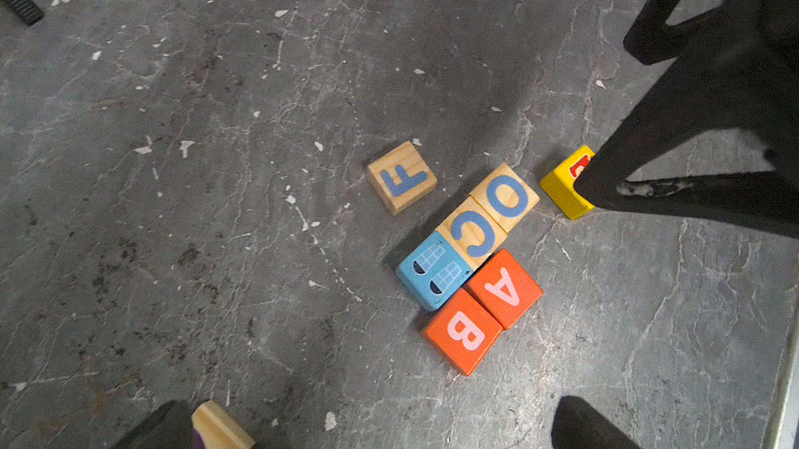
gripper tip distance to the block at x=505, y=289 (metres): 0.12
